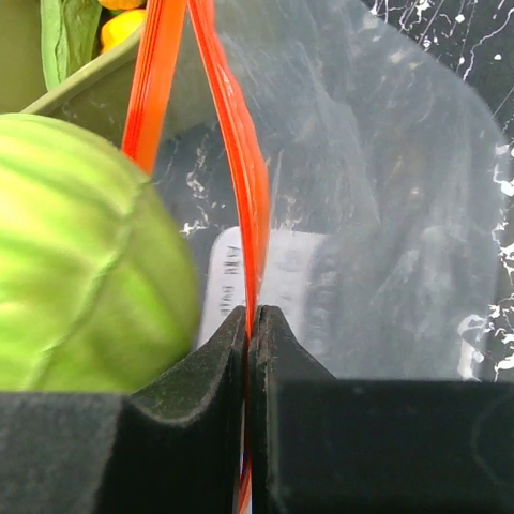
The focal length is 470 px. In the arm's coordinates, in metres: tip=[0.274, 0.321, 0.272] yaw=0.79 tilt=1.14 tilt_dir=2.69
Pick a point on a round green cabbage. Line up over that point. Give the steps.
Round green cabbage: pixel (11, 281)
Going straight down, the gripper lands at: (450, 325)
Offset right in the image: about 0.012 m (measured in the arm's xy plane; from this camera angle, the point appears left of the landing spot)
Offset up in the image: about 0.003 m
Image right, in the arm's axes = (cos(yaw), sin(yaw)) = (cos(0.79), sin(0.79)) = (0.704, 0.710)
Image up, in the arm's axes = (-sin(yaw), cos(yaw)) = (-0.710, 0.704)
Move = offset right * image right + offset up * image up = 0.012 * (0.704, 0.710) + 0.003 * (-0.710, 0.704) = (0.006, 0.011) m
New position = tip + move = (0.274, 0.321) + (0.006, 0.011) = (0.280, 0.332) m
Distance to move = sqrt(0.006^2 + 0.011^2) = 0.013 m
Lined up to begin with (within 0.02 m)? 0.013 < 0.02, so yes
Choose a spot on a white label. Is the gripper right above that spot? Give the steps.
White label: pixel (291, 245)
Going straight down, the gripper lands at: (450, 325)
Offset right in the image: about -0.118 m
Offset up in the image: about 0.070 m
Image right, in the arm's axes = (cos(yaw), sin(yaw)) = (cos(0.79), sin(0.79)) = (0.704, 0.710)
Image up, in the arm's axes = (-sin(yaw), cos(yaw)) = (-0.710, 0.704)
Move = offset right * image right + offset up * image up = -0.118 * (0.704, 0.710) + 0.070 * (-0.710, 0.704) = (-0.133, -0.034) m
New position = tip + move = (0.274, 0.321) + (-0.133, -0.034) = (0.141, 0.287) m
Distance to move = sqrt((-0.133)^2 + (-0.034)^2) = 0.137 m
Lined up (within 0.02 m)? 0.137 >= 0.02, so no
